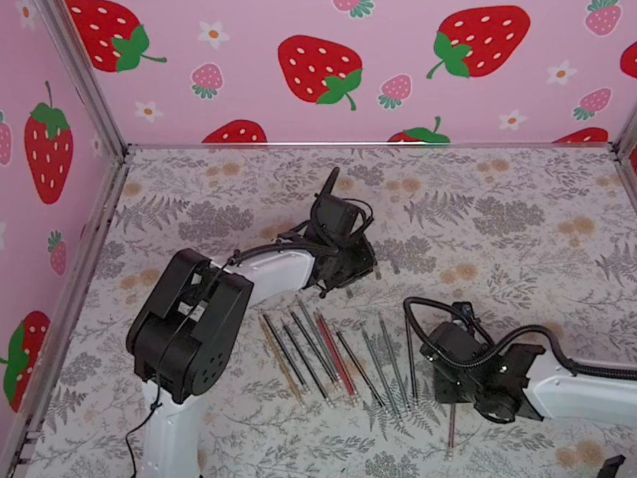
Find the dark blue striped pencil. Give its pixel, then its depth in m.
(283, 324), 0.962 m
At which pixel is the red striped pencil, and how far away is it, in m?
(349, 380), 0.888 m
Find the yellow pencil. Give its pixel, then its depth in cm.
(268, 332), 94.7 cm
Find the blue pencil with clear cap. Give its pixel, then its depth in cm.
(329, 362), 91.2 cm
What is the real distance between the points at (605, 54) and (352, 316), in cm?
74.3
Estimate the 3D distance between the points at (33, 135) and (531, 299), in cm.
95.9
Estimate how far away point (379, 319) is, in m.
0.964
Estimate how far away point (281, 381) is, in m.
0.895
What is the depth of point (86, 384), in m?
0.893
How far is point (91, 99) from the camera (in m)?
1.130
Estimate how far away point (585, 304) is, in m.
0.985
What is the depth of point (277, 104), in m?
1.175
